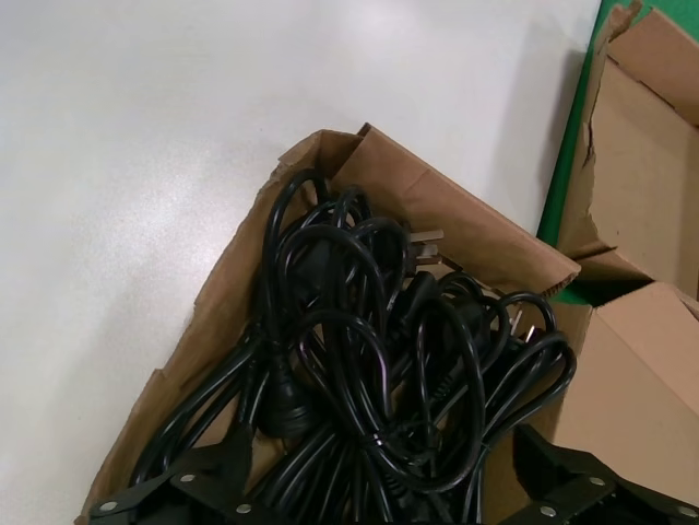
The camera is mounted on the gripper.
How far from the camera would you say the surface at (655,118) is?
Its depth is about 0.427 m.
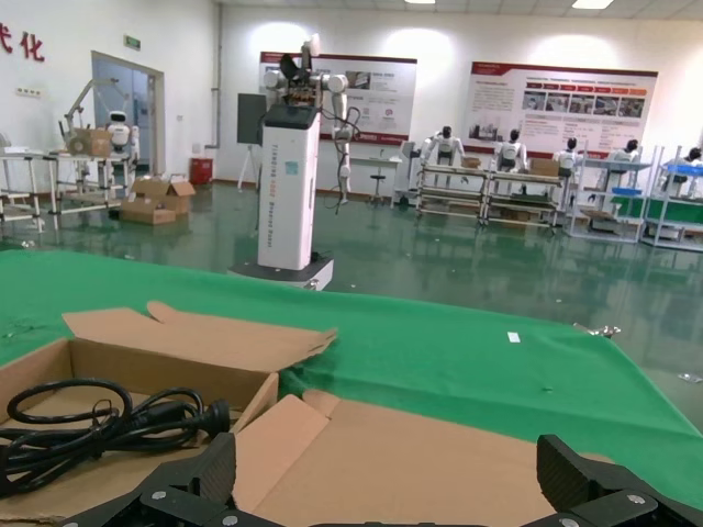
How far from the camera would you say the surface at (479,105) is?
Its depth is about 6.056 m.
